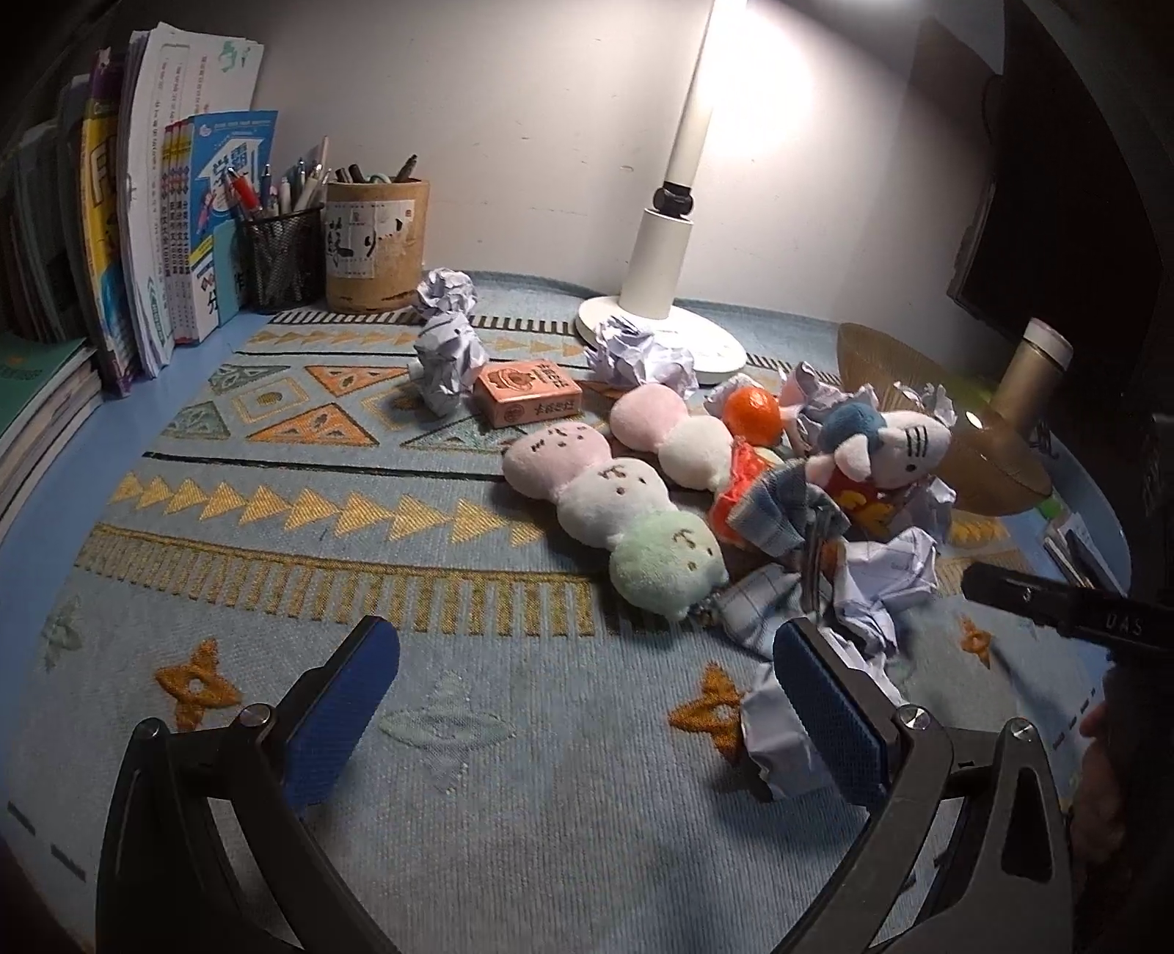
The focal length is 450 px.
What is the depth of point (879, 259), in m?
0.427
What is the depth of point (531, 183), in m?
0.365
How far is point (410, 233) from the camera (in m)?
0.322
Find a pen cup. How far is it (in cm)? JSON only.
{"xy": [283, 246], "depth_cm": 30.5}
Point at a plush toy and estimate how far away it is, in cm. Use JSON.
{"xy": [613, 505], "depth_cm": 18.1}
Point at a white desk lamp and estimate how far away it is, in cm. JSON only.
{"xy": [662, 240], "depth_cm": 34.4}
